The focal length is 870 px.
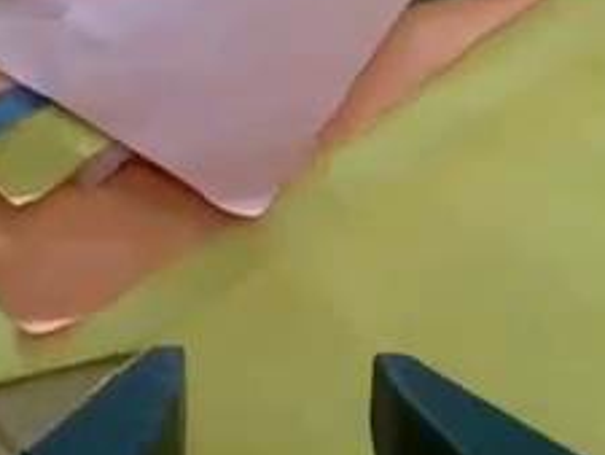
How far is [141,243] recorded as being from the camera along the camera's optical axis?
0.597 ft

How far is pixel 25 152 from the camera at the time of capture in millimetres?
181

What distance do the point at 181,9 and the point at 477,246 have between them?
0.088 metres

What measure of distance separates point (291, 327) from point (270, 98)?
2.09 inches

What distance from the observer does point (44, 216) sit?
0.585ft

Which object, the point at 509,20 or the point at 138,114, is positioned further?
the point at 509,20

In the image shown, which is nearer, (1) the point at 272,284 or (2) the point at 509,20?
(1) the point at 272,284

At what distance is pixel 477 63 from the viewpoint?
22.9cm

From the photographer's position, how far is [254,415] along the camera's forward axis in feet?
0.565

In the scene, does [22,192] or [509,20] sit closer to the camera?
[22,192]

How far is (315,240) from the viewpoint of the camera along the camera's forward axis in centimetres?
19.3

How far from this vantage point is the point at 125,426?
7.9 cm

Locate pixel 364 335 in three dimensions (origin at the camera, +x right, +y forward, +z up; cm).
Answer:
(1.2, 18.8, -2.3)

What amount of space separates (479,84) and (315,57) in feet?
0.147

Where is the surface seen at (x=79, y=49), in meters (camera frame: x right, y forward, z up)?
(-0.050, 0.192, 0.040)

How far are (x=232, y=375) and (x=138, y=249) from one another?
0.108ft

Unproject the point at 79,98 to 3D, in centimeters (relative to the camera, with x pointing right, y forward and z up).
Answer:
(-4.9, 18.7, 2.8)

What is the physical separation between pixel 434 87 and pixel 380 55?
1.5cm

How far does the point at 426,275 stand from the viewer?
19.9cm

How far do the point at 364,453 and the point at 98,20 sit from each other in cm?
11.2

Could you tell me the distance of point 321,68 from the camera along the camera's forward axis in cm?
20.8
